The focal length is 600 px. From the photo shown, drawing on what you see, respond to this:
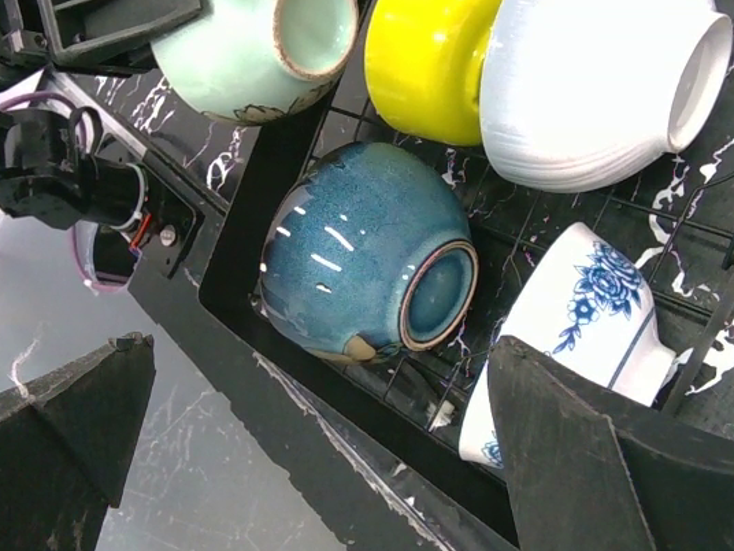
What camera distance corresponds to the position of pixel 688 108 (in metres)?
0.243

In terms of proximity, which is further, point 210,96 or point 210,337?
point 210,337

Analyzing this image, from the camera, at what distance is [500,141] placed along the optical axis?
0.253m

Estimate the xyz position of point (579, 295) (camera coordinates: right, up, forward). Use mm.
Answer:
(79, -7, 223)

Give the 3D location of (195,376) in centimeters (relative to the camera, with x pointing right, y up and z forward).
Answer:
(-14.8, -8.6, 50.5)

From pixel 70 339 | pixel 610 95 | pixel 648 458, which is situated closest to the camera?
pixel 648 458

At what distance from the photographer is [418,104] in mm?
292

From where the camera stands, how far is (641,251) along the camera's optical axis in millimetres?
313

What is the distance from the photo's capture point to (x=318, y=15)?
284 mm

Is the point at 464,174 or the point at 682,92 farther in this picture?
the point at 464,174

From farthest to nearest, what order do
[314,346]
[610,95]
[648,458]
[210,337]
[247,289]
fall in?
[210,337], [247,289], [314,346], [610,95], [648,458]

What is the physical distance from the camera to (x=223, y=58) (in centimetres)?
28.2

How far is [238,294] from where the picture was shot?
0.433 meters

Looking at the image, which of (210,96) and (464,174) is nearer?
(210,96)

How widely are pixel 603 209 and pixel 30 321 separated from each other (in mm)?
654

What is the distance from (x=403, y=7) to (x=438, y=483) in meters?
0.227

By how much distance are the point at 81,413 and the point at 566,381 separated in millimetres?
88

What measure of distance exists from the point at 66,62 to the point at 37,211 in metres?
0.237

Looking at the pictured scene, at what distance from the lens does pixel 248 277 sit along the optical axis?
43.3 cm

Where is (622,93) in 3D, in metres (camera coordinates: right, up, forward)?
(0.096, 0.068, 0.226)

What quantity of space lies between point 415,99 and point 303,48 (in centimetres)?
6.0

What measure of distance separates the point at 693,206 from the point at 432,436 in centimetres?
18.4

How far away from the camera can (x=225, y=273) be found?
0.417 m
